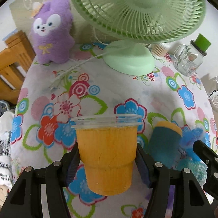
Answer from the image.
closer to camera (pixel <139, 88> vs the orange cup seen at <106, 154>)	The orange cup seen at <106, 154>.
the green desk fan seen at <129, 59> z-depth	27 cm.
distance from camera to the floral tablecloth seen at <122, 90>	25 cm.
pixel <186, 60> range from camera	26 cm.
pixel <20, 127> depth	20 cm.
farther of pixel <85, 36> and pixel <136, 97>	Pixel <85, 36>.
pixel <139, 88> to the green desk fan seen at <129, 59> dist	10 cm.
